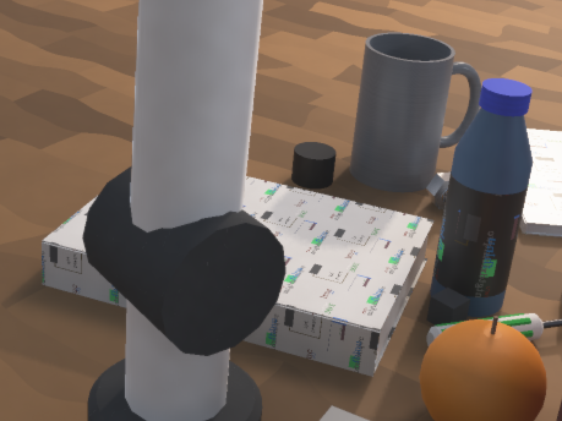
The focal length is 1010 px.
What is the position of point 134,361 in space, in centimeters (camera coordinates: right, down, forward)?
(-6.9, 7.1, 47.6)

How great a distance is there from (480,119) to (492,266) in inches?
3.75

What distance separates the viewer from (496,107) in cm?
59.7

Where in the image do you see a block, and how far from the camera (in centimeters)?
[447,307], 62.9 centimeters

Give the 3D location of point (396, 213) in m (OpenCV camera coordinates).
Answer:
(0.080, 0.002, 0.703)

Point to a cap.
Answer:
[314, 165]

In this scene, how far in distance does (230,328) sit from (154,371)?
0.144 ft

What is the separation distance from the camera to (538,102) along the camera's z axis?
1018 millimetres

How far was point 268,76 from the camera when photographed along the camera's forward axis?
1017mm

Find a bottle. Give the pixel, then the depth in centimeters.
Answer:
(486,198), 61.4 centimeters

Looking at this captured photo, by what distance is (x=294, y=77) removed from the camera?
3.346ft

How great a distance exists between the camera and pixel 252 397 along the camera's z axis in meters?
0.507

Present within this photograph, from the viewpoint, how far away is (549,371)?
60.7 centimetres

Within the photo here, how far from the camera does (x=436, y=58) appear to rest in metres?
0.811

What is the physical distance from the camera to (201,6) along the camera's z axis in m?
0.390
